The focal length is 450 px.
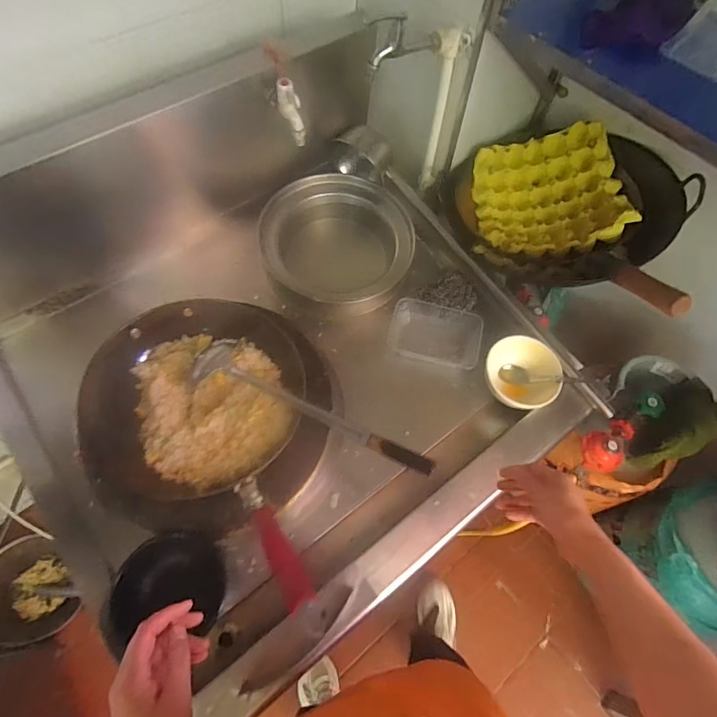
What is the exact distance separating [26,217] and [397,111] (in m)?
0.847

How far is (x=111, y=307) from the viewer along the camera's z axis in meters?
0.911

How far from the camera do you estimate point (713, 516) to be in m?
0.951

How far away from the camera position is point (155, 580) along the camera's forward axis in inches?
25.36

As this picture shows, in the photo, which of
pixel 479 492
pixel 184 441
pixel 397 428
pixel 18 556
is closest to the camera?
pixel 184 441

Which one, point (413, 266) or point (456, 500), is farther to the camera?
point (413, 266)

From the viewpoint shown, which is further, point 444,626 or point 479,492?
point 444,626

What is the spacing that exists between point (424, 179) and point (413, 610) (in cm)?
117.2

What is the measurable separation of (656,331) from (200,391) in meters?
1.147

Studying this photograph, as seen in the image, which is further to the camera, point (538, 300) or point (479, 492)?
point (538, 300)

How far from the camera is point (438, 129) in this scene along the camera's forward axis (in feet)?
2.949

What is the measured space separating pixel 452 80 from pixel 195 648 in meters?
0.932

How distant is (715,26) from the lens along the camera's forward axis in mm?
632

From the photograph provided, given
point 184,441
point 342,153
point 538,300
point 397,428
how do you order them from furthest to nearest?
1. point 538,300
2. point 342,153
3. point 397,428
4. point 184,441

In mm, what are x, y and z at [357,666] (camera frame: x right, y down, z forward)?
(-3, 839, 1235)

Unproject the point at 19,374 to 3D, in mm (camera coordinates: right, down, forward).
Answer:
(-612, 29, 818)

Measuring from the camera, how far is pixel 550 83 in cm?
97.4

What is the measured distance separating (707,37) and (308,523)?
3.017 feet

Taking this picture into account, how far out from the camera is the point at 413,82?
107.0cm

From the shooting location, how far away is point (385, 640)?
1.279m

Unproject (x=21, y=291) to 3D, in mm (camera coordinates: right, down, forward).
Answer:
(-648, -130, 873)

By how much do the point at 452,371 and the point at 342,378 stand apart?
0.704 feet

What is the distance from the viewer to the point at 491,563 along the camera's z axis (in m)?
1.361
